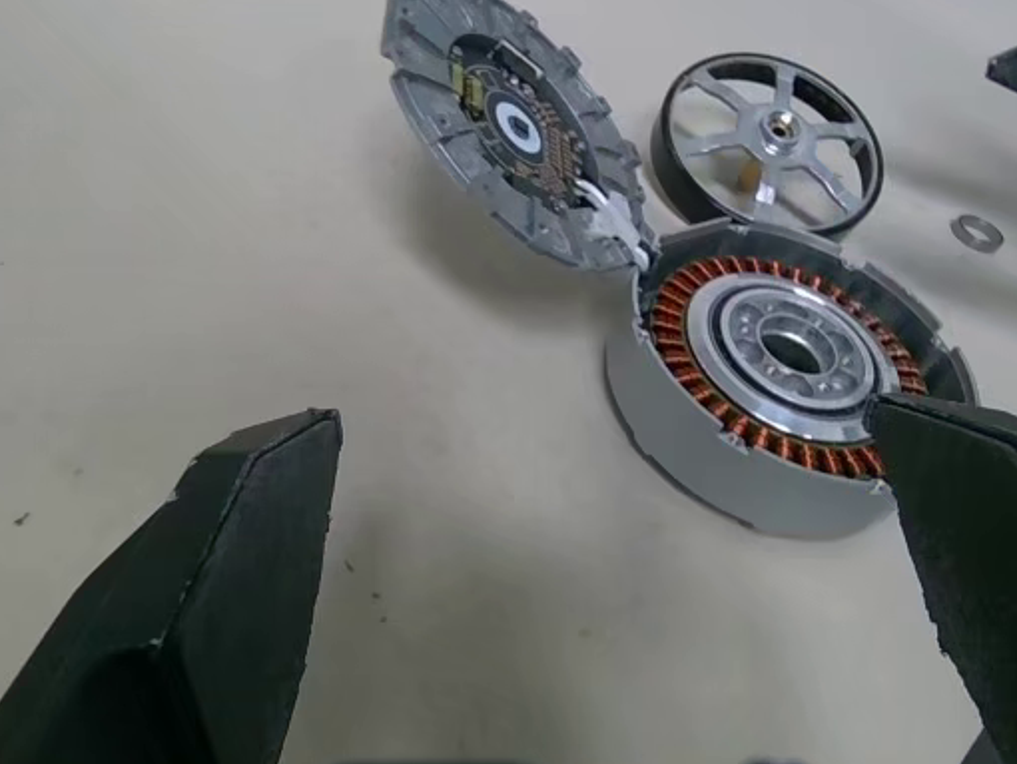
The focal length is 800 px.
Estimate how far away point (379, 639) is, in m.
0.135
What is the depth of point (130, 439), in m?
0.147
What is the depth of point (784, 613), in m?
0.160
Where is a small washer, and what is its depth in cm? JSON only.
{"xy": [974, 228], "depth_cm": 27.1}
